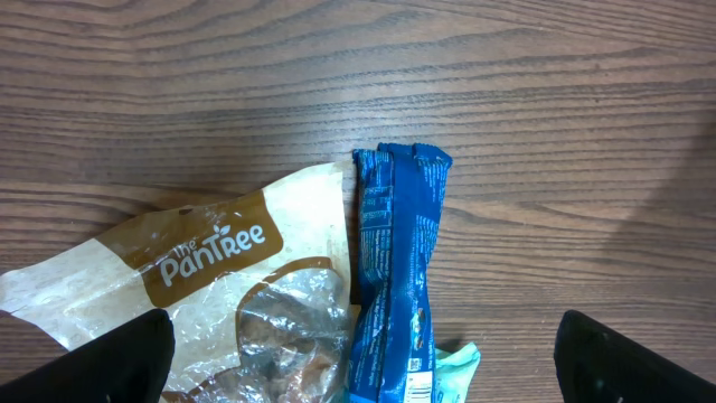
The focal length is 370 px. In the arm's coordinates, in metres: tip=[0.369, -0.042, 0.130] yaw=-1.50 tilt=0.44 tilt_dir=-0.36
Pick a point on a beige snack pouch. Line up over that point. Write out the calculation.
Beige snack pouch: at (235, 262)
Spot straight below the gripper: (319, 252)
Error right in the picture ≈ -0.044 m
Error up in the picture ≈ -0.002 m
Picture right, in the arm's axes = (cos(yaw), sin(yaw)) = (cos(-1.50), sin(-1.50)) = (0.071, -0.997)
Picture up, in the arm's axes = (-sin(yaw), cos(yaw)) = (0.997, 0.071)
Move = error right × picture right + error up × picture up = -0.044 × (0.071, -0.997) + (-0.002) × (0.997, 0.071) = (-0.005, 0.044) m
Goal = tip + move = (0.369, -0.042) + (-0.005, 0.044) = (0.364, 0.002) m
Distance to move = √((-0.005)² + 0.044²) = 0.044 m
Lined up before moving (within 0.02 m)? 0.044 ≥ 0.02, so no
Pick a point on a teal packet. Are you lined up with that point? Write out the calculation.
Teal packet: at (455, 365)
Spot straight below the gripper: (319, 252)
Error right in the picture ≈ 0.090 m
Error up in the picture ≈ -0.079 m
Picture right, in the arm's axes = (cos(yaw), sin(yaw)) = (cos(-1.50), sin(-1.50)) = (0.071, -0.997)
Picture up, in the arm's axes = (-sin(yaw), cos(yaw)) = (0.997, 0.071)
Move = error right × picture right + error up × picture up = 0.090 × (0.071, -0.997) + (-0.079) × (0.997, 0.071) = (-0.072, -0.095) m
Goal = tip + move = (0.369, -0.042) + (-0.072, -0.095) = (0.297, -0.137) m
Distance to move = √((-0.072)² + (-0.095)²) = 0.119 m
Lined up (within 0.02 m)? 0.119 ≥ 0.02, so no
